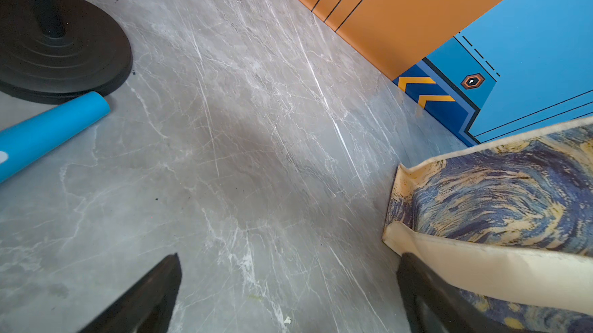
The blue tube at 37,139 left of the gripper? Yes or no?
Yes
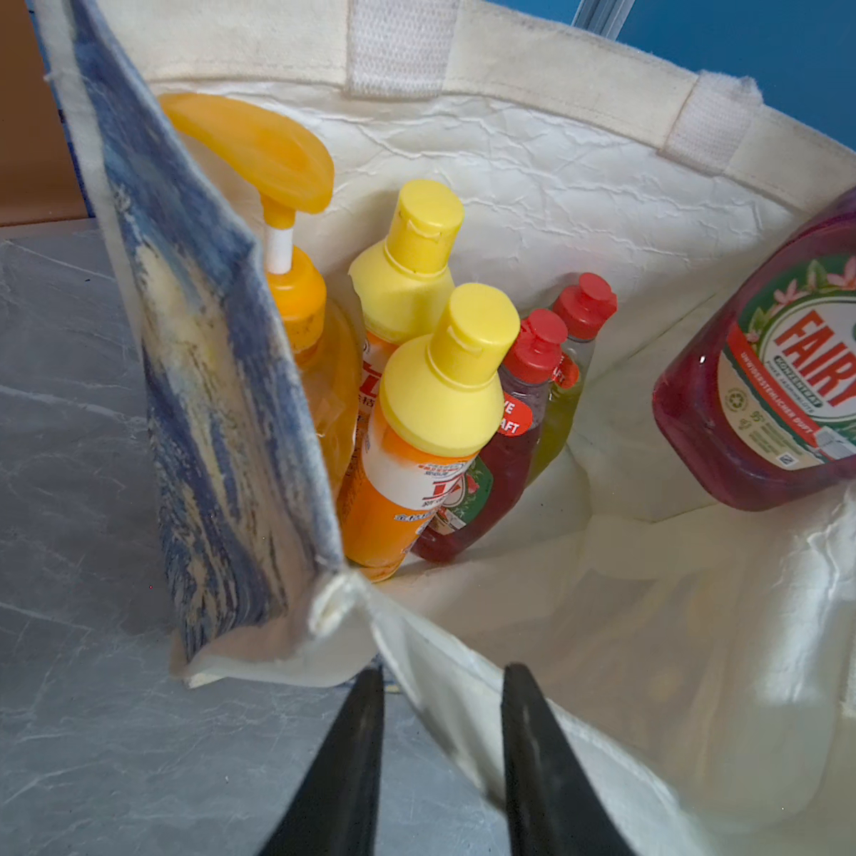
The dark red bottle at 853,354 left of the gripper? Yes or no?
No
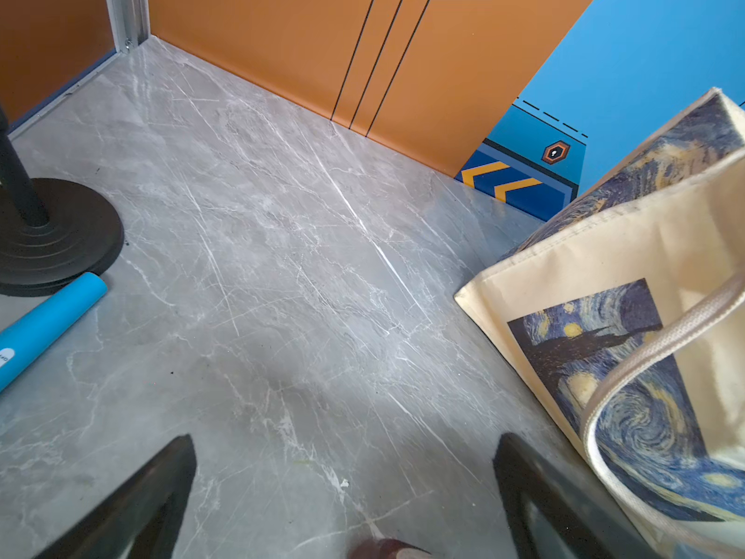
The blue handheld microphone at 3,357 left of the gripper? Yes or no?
Yes
